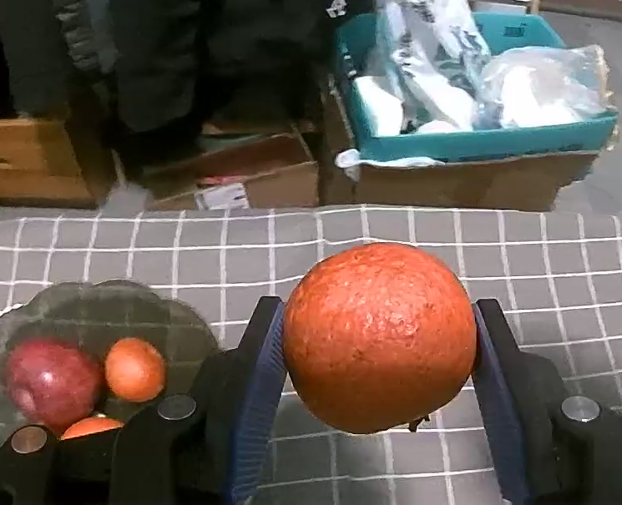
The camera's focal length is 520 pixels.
- Can you tell how far the spot at pixel (391, 320) is from the camera? Measure in inches.
- 3.9 inches
- Pick the farther one: the spot at pixel (408, 335) or the spot at pixel (270, 22).
- The spot at pixel (270, 22)
- Out of the spot at pixel (186, 12) and the spot at pixel (139, 286), which one is the farther away?
- The spot at pixel (186, 12)
- Estimate how far the spot at pixel (139, 286) lies from the spot at pixel (79, 243) in the physical scene. Measure in inches.
- 3.8 inches
- depth of the spot at pixel (79, 243)
Measure in inches.
- 16.7 inches
- Estimate the camera's range to the spot at pixel (447, 237). Measure in inches.
- 16.8 inches
